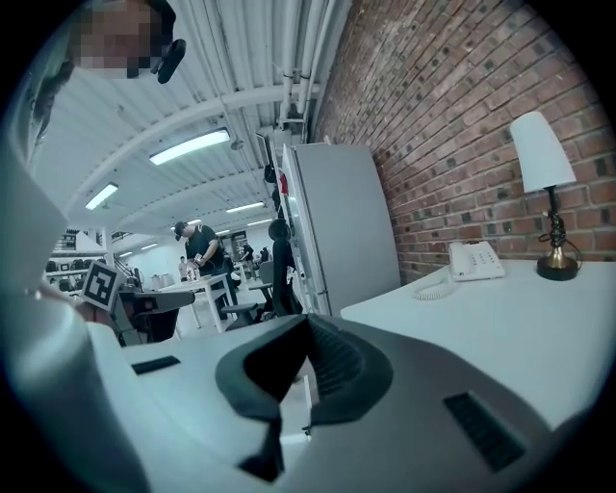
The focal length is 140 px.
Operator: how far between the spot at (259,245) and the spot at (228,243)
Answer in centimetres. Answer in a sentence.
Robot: In the real scene, the spot at (259,245) and the spot at (228,243) are separated by 87.7 cm, point to point.
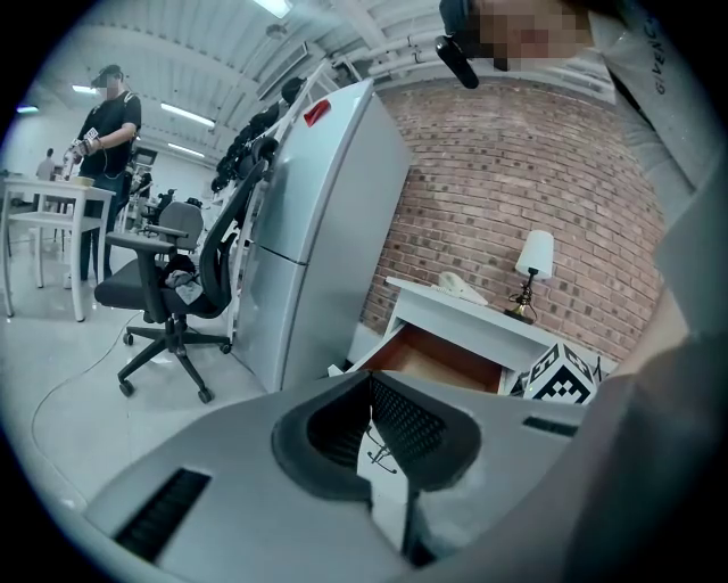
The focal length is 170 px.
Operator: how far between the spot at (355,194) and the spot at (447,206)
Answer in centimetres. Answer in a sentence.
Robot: In the real scene, the spot at (355,194) and the spot at (447,206) are separated by 53.9 cm, point to point.
